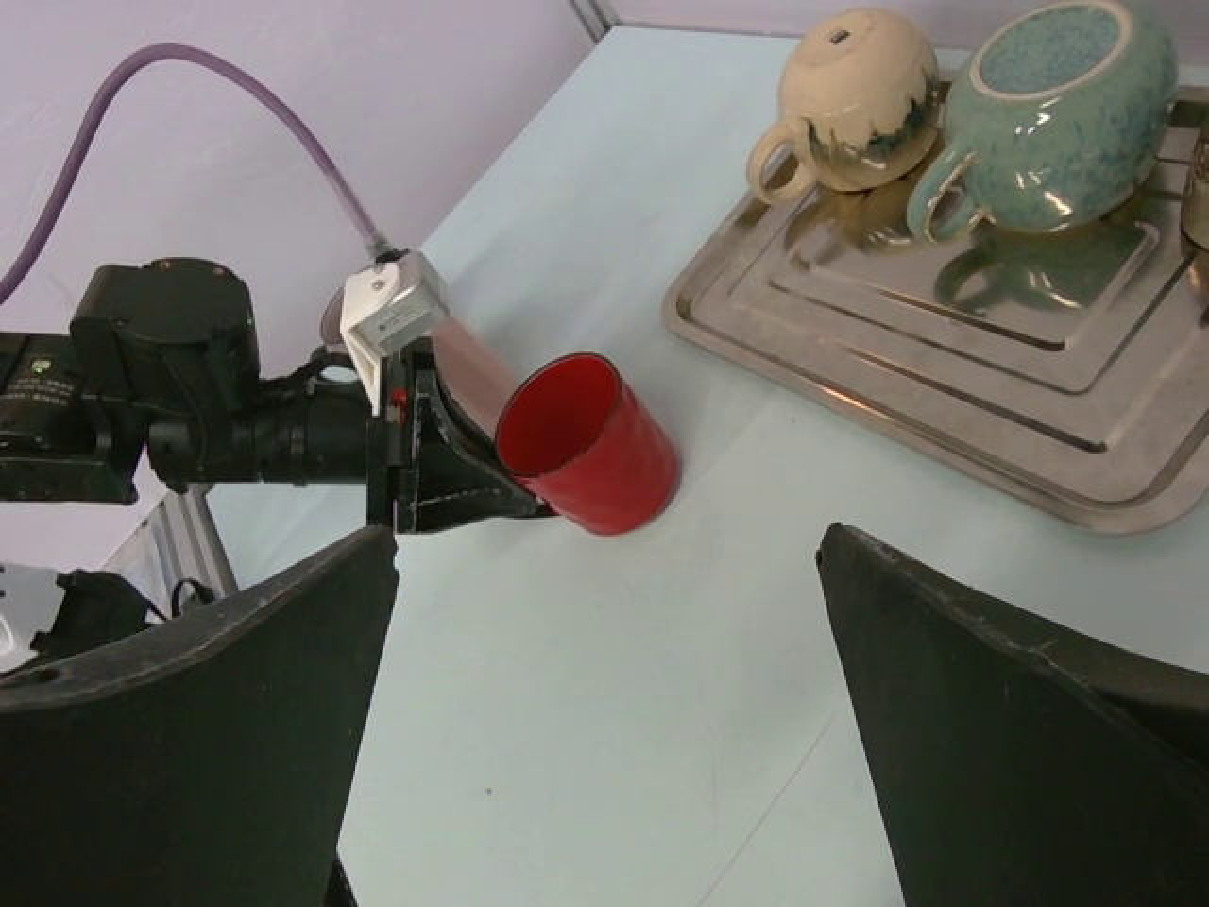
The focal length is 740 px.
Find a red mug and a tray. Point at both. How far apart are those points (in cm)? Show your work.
Red mug: at (580, 467), depth ≈ 40.7 cm
Tray: at (1039, 363), depth ≈ 38.3 cm
Offset across the image ≈ 24.7 cm
Depth offset = 40.7 - 38.3 = 2.4 cm
Straight-line distance = √(offset across the image² + depth offset²) = √(24.7² + 2.4²) = 24.8 cm
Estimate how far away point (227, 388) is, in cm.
34.8
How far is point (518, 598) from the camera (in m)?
0.497
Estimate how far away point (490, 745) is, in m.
0.452
